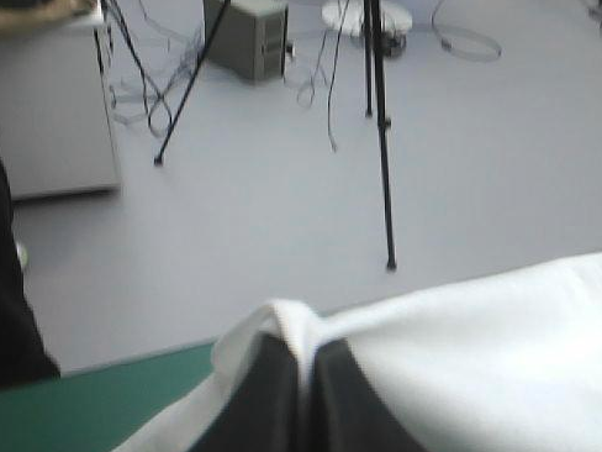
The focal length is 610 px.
The estimated depth of the spot at pixel (428, 246) from the camera is 1.89 metres.
The range from the camera to the spot at pixel (484, 209) is 2.05 metres.
The vector from the spot at pixel (428, 246) to the spot at pixel (45, 90) has a length of 1.20 metres.
The depth of the spot at pixel (566, 194) is 2.14 metres.
The spot at pixel (11, 72) is at a depth of 1.62 metres.
